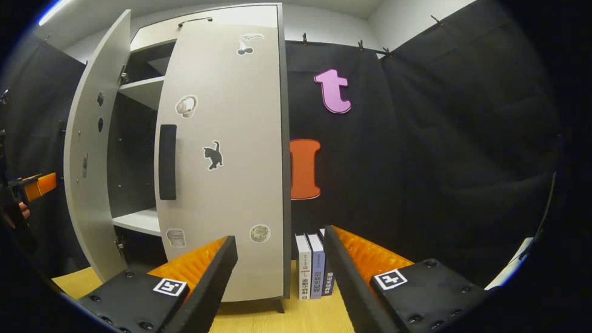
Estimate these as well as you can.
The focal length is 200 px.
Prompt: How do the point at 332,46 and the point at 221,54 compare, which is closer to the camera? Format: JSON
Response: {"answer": "point at 221,54"}

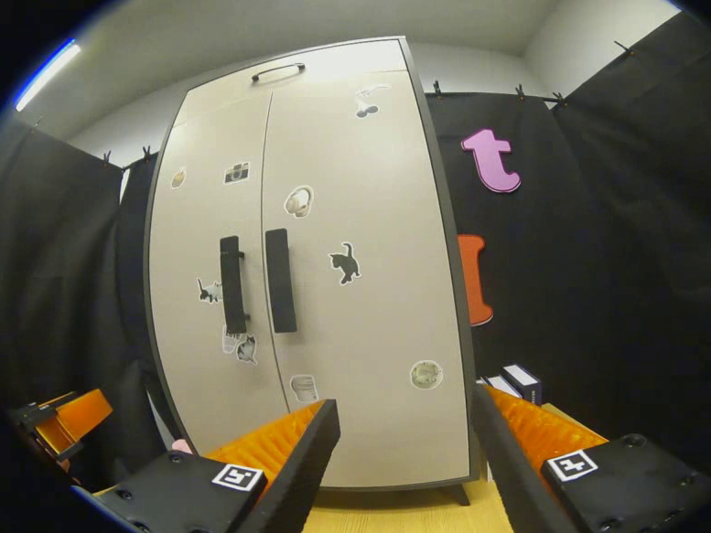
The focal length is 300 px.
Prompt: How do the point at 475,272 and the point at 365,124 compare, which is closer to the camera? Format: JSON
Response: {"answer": "point at 365,124"}

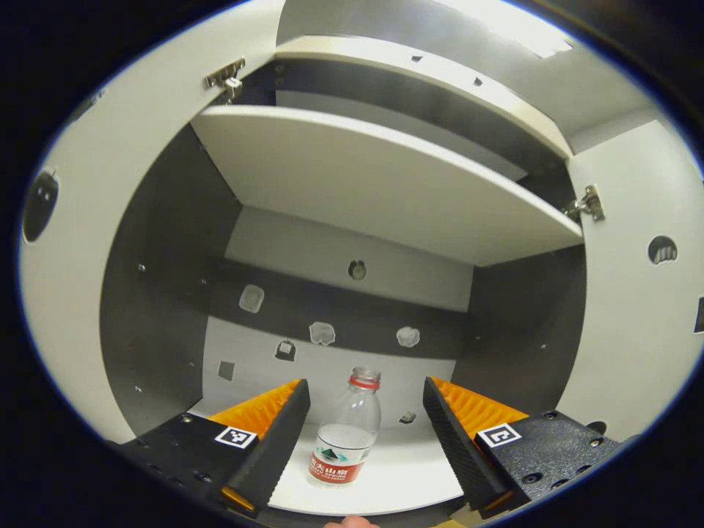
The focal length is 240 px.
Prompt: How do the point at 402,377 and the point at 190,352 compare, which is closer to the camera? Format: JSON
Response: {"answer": "point at 190,352"}

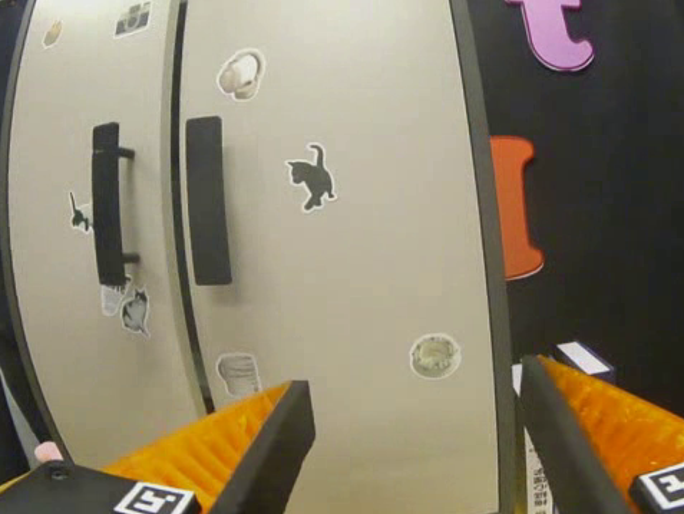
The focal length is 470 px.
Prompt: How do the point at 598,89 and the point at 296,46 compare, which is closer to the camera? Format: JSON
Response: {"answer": "point at 296,46"}

